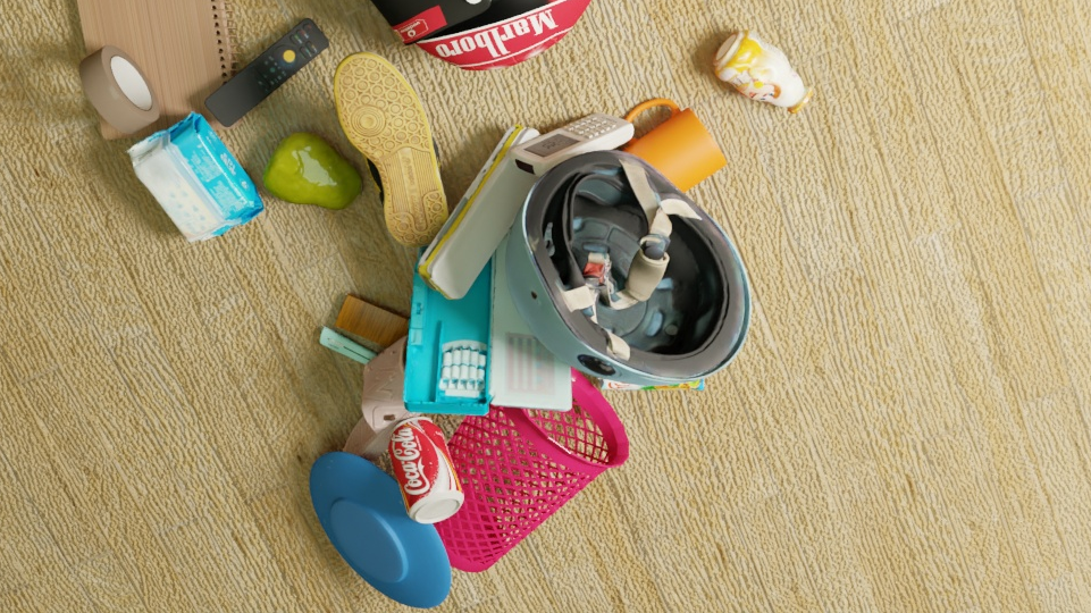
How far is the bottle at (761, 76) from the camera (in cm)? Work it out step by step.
Edges: (719, 46), (808, 100)
Actual size across the line of sight: about 11.5 cm
Size in the image = sqrt((808 - 719)^2 + (100 - 46)^2) = 104 px
Focal length: about 1040 px
Distance = focal length * actual size / size in the image = 1040 * 11.5 / 104 = 115.0 cm
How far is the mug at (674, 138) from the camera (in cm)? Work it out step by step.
Edges: (629, 110), (717, 171)
Actual size across the line of sight: about 12.0 cm
Size in the image = sqrt((717 - 629)^2 + (171 - 110)^2) = 107 px
Distance = focal length * actual size / size in the image = 1040 * 12.0 / 107 = 116.6 cm
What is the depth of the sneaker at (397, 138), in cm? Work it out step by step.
Edges: (347, 56), (430, 242)
Actual size across the line of sight: about 21.9 cm
Size in the image = sqrt((430 - 347)^2 + (242 - 56)^2) = 204 px
Distance = focal length * actual size / size in the image = 1040 * 21.9 / 204 = 111.6 cm
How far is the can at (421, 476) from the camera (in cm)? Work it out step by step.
Edges: (408, 418), (442, 521)
Actual size across the line of sight: about 12.0 cm
Size in the image = sqrt((442 - 408)^2 + (521 - 418)^2) = 108 px
Distance = focal length * actual size / size in the image = 1040 * 12.0 / 108 = 115.6 cm
